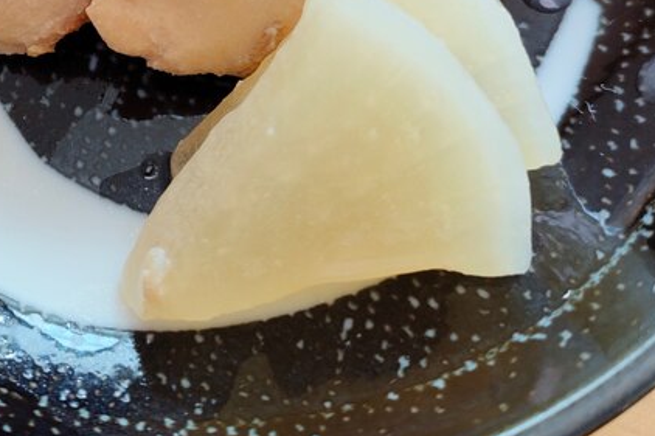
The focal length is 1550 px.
Which one is more in the foreground, the surface at (598,33) or the white radish wedge at (337,174)?

The white radish wedge at (337,174)

What's the camera depth reading for the surface at (242,165)?

188 mm

the depth at the surface at (252,134)?

188 mm

Could you work out the distance between the white radish wedge at (337,174) and the surface at (252,134)?

12 mm

How far does the surface at (363,145) lie from the point of view of this shot?

182 mm

dist the surface at (242,165) to the surface at (363,145)?

15 mm

